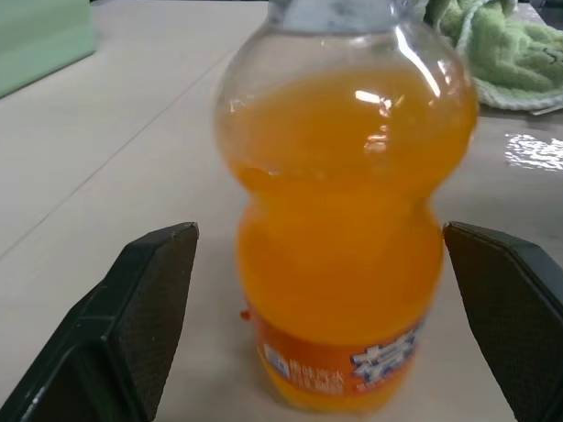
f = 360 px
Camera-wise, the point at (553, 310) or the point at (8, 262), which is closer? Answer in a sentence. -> From the camera's viewpoint, the closer of the point at (553, 310) and the point at (8, 262) is the point at (553, 310).
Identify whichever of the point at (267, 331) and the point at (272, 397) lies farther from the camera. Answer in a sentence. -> Ranking the point at (267, 331) and the point at (272, 397) by depth, the farther comes out as the point at (272, 397).
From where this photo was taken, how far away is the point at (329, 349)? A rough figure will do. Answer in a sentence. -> In this image, the depth of the point at (329, 349) is roughly 9 cm.
